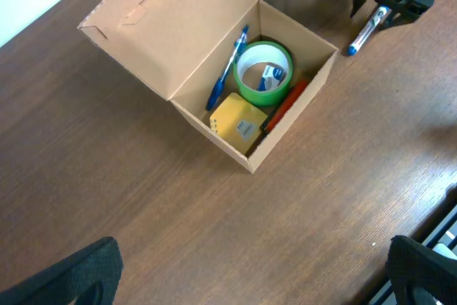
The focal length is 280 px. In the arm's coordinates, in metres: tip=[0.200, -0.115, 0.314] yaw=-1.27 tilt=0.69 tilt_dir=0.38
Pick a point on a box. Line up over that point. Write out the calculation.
Box: at (167, 37)
Going straight down, the gripper lands at: (271, 225)
Gap right in the picture ≈ -0.138 m
Gap up in the picture ≈ 0.250 m
Picture right, in the arm's axes = (cos(yaw), sin(yaw)) = (cos(-1.27), sin(-1.27)) = (0.296, -0.955)
Picture up, in the arm's axes = (-sin(yaw), cos(yaw)) = (0.955, 0.296)
Move = gap right × picture right + gap up × picture up = -0.138 × (0.296, -0.955) + 0.250 × (0.955, 0.296) = (0.198, 0.206) m
Goal = tip + move = (0.200, -0.115) + (0.198, 0.206) = (0.398, 0.091) m
Length of the move = √(0.198² + 0.206²) = 0.286 m
Already lined up (within 0.02 m)? 0.286 ≥ 0.02, so no
